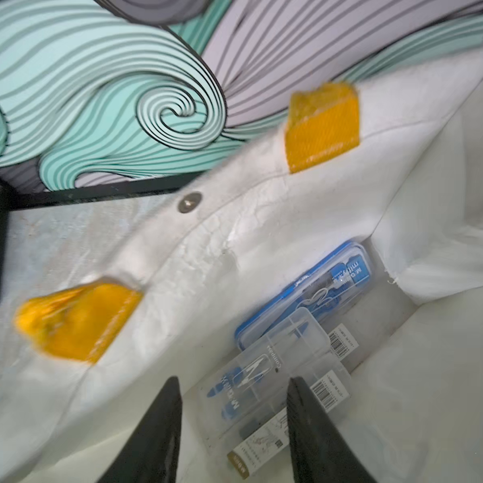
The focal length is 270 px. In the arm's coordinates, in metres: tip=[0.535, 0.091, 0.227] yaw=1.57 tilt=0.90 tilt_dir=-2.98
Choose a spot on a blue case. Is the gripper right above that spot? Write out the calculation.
Blue case: pixel (329, 283)
Spot straight below the gripper: (263, 378)
Offset right in the picture: about 0.068 m
Offset up in the picture: about 0.079 m
Picture right, in the arm's axes = (cos(yaw), sin(yaw)) = (cos(1.57), sin(1.57)) = (0.001, 1.000)
Picture up, in the arm's axes = (-sin(yaw), cos(yaw)) = (-1.000, 0.001)
Move = offset right * picture right + offset up * picture up = 0.068 * (0.001, 1.000) + 0.079 * (-1.000, 0.001) = (-0.079, 0.068) m
New position = tip + move = (0.535, 0.091) + (-0.079, 0.068) = (0.456, 0.159) m
Distance to move = sqrt((-0.079)^2 + 0.068^2) = 0.104 m
Lined up (within 0.02 m)? 0.104 >= 0.02, so no
